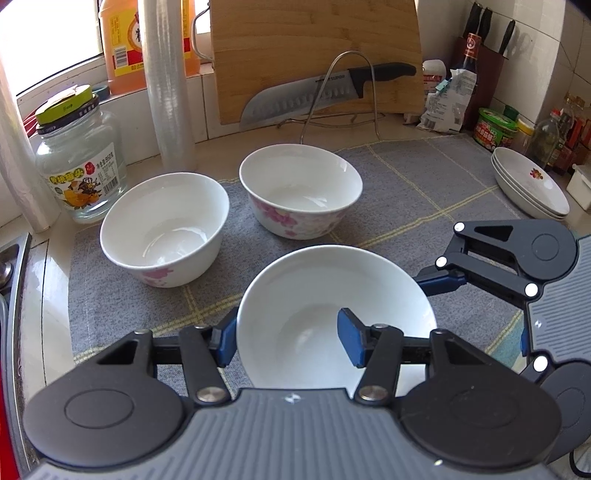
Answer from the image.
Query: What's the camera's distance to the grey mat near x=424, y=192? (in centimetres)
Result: 32.9 centimetres
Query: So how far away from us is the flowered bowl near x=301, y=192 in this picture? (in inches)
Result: 11.5 inches
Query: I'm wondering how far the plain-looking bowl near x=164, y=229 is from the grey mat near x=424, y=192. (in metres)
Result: 0.315 metres
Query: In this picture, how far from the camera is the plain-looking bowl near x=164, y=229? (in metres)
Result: 0.245 metres
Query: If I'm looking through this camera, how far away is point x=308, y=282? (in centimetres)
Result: 17.1 centimetres
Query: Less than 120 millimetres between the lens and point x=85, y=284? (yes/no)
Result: no
